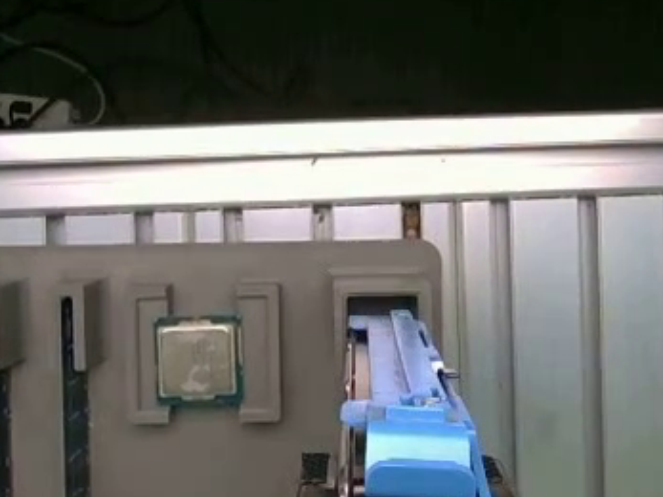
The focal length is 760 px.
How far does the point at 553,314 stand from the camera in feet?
1.122

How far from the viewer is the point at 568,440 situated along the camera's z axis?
1.136ft

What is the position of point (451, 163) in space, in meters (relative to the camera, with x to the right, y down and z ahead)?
(0.055, -0.039, 0.338)

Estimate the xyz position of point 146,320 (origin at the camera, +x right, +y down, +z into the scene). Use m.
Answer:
(-0.079, 0.030, 0.329)

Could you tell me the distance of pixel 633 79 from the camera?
3.756 feet

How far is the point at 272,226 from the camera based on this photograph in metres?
0.341

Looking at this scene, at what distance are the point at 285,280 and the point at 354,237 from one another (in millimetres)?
36

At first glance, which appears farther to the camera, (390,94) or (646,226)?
(390,94)

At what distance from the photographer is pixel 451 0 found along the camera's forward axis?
114.2cm

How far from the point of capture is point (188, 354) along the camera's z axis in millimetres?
326

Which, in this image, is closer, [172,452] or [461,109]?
[172,452]

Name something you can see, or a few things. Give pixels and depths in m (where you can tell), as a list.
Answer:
- disk (407, 396)
- grey fixture (297, 266): 0.336 m

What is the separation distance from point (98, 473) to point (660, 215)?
0.909ft

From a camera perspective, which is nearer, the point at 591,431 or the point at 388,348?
the point at 388,348

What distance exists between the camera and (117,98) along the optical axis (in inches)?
46.08

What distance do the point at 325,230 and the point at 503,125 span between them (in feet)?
0.305

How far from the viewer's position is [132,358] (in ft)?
1.084

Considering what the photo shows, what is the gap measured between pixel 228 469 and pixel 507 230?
16.3cm
